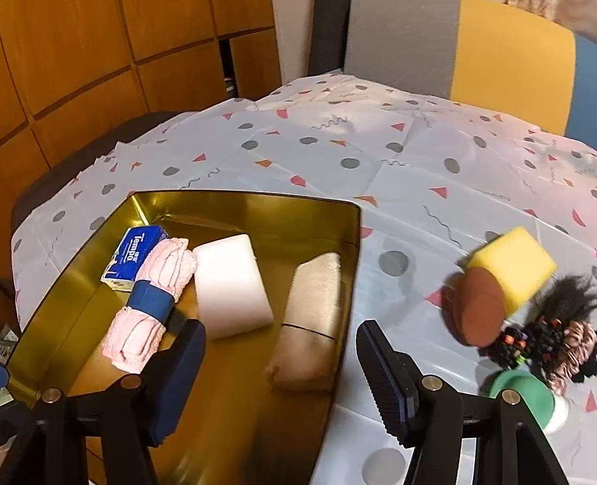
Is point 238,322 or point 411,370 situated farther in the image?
point 238,322

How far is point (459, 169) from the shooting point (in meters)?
0.41

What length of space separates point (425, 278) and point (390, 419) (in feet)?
0.68

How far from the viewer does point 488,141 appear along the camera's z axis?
458mm

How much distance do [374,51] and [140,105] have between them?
31.65 inches

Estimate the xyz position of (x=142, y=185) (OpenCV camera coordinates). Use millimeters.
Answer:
(-252, -93, 416)

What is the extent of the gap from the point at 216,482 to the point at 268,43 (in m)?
1.52

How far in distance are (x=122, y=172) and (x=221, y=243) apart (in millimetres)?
345

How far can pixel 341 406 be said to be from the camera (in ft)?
0.60

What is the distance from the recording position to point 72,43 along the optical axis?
491 mm

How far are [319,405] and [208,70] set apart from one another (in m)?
1.19

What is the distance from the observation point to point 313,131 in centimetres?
48.9

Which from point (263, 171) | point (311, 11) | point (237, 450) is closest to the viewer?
point (237, 450)

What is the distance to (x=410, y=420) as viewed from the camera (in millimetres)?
64

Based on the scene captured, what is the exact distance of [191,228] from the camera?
327 mm

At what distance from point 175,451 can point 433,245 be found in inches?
11.91

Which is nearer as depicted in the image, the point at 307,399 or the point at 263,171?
the point at 307,399

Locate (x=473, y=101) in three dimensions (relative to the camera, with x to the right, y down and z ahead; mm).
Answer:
(526, -417, 670)

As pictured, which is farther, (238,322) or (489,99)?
(489,99)

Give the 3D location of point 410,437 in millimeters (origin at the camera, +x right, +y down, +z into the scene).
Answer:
(32, 53, 62)

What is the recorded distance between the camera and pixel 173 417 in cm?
6.9

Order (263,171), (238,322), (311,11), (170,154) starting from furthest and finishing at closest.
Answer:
(311,11)
(170,154)
(263,171)
(238,322)

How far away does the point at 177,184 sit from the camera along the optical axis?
40.2 centimetres
